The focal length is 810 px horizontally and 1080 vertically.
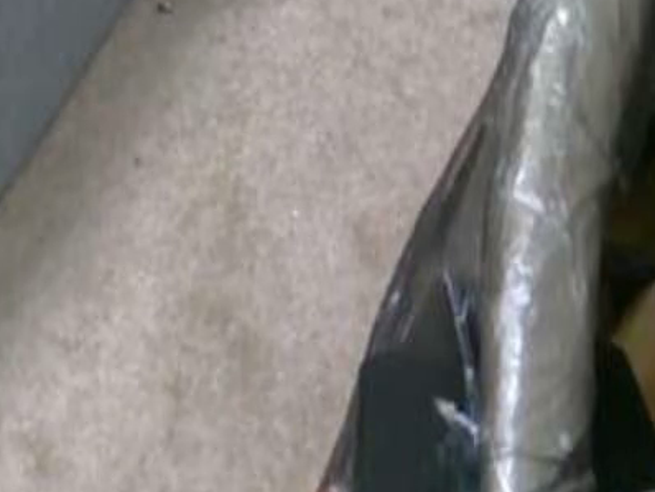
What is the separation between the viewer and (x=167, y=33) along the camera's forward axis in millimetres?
647

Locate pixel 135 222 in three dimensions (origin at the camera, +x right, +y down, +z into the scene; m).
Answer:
(-0.132, -0.011, 0.570)

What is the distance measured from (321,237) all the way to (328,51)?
12.7 cm

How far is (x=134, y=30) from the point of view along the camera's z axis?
2.144 ft

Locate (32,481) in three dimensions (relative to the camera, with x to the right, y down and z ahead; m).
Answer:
(-0.182, 0.110, 0.498)

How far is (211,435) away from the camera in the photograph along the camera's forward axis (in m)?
0.492

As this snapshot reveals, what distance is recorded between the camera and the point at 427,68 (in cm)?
59.0

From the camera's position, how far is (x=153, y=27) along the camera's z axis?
652 millimetres

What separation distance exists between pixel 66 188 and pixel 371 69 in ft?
0.754

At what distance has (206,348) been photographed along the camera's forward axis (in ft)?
1.702

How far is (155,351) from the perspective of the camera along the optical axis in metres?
0.523

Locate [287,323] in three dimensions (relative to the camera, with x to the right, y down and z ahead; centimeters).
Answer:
(-2.5, 3.8, 51.8)

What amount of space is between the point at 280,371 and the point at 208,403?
48 millimetres

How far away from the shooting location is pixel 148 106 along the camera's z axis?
61.6cm

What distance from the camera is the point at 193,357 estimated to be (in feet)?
1.699
